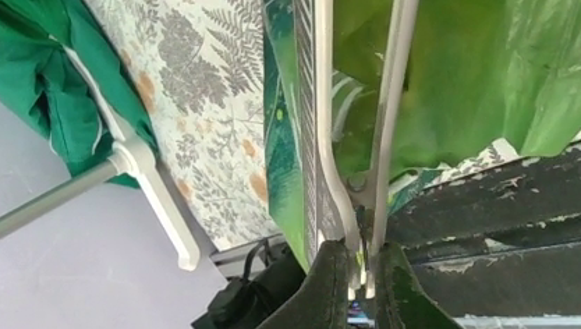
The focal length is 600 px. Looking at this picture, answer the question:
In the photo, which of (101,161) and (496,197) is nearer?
(496,197)

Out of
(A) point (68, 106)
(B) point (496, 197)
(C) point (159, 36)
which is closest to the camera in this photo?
(B) point (496, 197)

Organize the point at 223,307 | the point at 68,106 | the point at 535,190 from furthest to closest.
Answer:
the point at 68,106
the point at 223,307
the point at 535,190

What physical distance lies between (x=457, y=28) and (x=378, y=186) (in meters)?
0.04

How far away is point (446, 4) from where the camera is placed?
13.0 centimetres

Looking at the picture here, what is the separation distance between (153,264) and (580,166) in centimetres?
70.9

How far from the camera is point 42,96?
78.6 centimetres

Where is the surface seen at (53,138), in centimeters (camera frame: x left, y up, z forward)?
(29.9, 3.2, 81.6)

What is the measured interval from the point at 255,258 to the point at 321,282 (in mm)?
679

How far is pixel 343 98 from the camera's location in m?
0.14

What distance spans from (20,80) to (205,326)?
394mm

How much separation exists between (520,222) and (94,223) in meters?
0.67

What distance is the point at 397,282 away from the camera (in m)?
0.11

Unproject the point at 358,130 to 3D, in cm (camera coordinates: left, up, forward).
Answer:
(-1.6, 0.8, 14.0)

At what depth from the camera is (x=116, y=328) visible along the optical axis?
875mm

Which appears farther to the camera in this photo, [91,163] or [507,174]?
[91,163]

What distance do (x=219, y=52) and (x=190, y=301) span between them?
1.569ft

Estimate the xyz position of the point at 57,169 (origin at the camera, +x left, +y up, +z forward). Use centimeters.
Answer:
(32.2, -0.7, 89.4)

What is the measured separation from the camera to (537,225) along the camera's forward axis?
37.8cm

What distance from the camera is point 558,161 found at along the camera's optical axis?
1.106 ft

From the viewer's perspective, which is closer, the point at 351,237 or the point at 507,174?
the point at 351,237

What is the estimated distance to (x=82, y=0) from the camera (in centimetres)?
75.2

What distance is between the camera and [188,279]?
3.059ft
